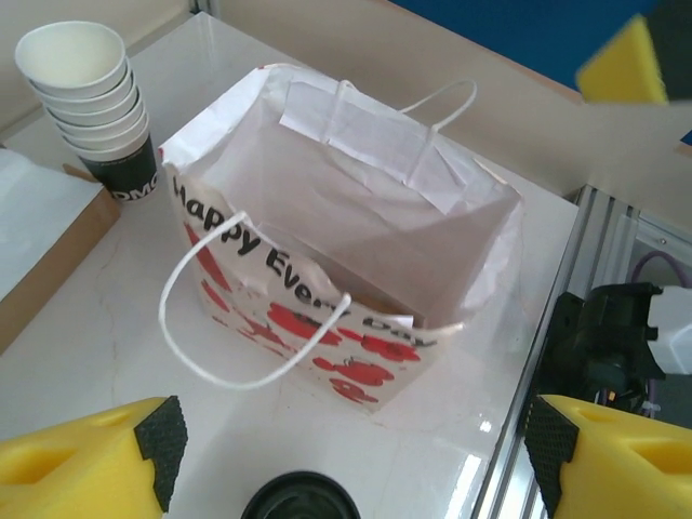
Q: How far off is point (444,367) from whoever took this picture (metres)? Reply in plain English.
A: In camera coordinates, point (444,367) has a depth of 0.483 m.
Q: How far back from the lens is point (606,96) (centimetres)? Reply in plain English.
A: Along the camera's viewing axis, point (606,96) is 18.5 cm out.
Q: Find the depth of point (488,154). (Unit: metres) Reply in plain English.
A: From the lens, point (488,154) is about 0.711 m away.
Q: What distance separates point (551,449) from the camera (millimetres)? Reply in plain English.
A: From where the picture was taken, point (551,449) is about 83 mm away.
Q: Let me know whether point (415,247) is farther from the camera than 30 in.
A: No
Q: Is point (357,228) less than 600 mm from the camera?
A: Yes
